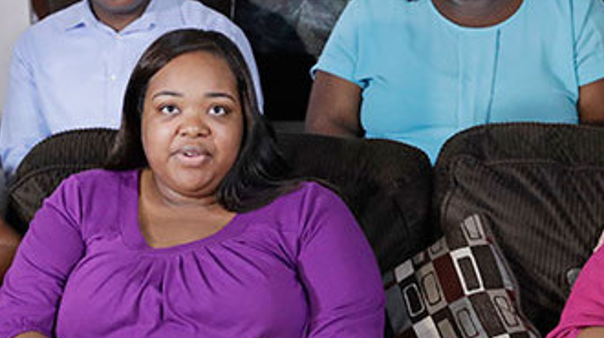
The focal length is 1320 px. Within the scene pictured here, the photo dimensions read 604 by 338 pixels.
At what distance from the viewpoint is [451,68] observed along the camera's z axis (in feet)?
9.58

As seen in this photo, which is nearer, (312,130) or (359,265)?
(359,265)

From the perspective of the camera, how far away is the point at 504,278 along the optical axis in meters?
2.17

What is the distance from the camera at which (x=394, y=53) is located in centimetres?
294

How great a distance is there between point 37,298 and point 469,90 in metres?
1.22

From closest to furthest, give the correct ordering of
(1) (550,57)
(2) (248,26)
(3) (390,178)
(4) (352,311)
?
1. (4) (352,311)
2. (3) (390,178)
3. (1) (550,57)
4. (2) (248,26)

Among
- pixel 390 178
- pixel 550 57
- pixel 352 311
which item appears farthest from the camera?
pixel 550 57

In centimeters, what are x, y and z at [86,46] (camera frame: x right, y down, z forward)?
(-53, -30, 323)

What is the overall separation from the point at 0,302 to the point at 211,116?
1.43 feet

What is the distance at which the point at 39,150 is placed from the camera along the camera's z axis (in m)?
2.44

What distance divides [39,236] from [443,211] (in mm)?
688

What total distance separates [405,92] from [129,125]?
0.95m

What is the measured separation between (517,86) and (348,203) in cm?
76

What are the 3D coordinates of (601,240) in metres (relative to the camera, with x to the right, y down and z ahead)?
(0.49, 0.12, 2.17)

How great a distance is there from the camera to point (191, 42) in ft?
6.72

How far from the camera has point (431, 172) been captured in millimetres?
2368

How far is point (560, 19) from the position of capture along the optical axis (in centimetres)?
291

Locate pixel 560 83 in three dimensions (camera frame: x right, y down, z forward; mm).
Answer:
(571, -190, 2906)

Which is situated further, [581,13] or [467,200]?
[581,13]

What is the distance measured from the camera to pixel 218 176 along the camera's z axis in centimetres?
205

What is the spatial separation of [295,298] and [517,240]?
0.47 metres

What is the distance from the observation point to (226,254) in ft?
6.54

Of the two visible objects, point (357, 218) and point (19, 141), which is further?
point (19, 141)
